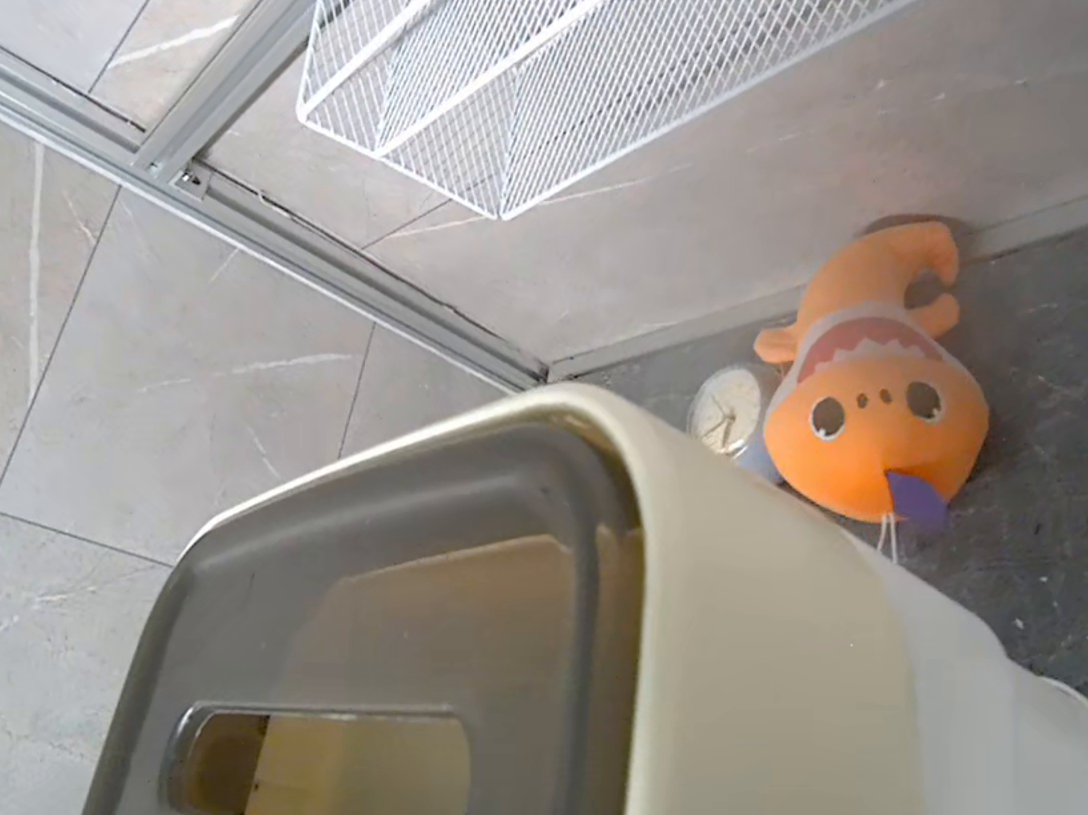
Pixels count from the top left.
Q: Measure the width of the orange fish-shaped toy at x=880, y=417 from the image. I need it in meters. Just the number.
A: 0.107
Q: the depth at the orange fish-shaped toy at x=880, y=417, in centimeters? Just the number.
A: 50.3
